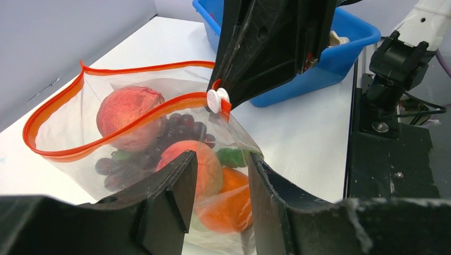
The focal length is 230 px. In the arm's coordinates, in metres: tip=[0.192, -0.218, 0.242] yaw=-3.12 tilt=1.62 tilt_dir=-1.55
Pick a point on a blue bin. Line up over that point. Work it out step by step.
Blue bin: at (326, 74)
Where the gripper would land: (234, 253)
Gap right in the image ~ 0.205 m
Gap up in the image ~ 0.343 m
Image right, in the arm's axes = (cos(yaw), sin(yaw)) = (cos(-3.12), sin(-3.12)) = (-1.000, -0.022)
Image up, in the arm's axes = (-sin(yaw), cos(yaw)) = (0.022, -1.000)
Move = gap right * image right + gap up * image up = 0.205 * (-1.000, -0.022) + 0.343 * (0.022, -1.000) = (-0.197, -0.348) m
Goal = tip + move = (0.192, -0.218) + (-0.197, -0.348) = (-0.005, -0.566) m
Distance to move = sqrt((-0.197)**2 + (-0.348)**2) = 0.400 m
Already lined up (within 0.02 m)? 0.400 >= 0.02, so no
